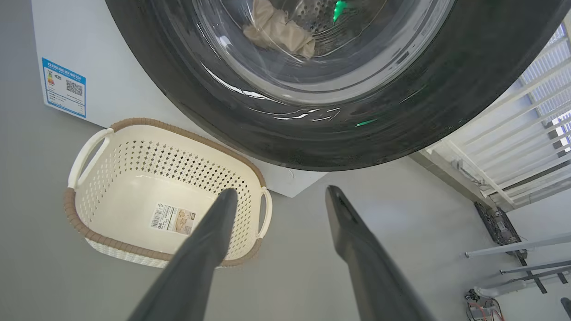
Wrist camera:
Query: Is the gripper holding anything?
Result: No, there is nothing between its fingers.
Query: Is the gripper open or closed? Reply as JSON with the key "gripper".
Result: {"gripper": "open"}
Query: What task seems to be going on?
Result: Doing laundry
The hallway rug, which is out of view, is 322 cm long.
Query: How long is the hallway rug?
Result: The hallway rug is 322 cm long.
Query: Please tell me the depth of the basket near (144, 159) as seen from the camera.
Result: 45 centimeters
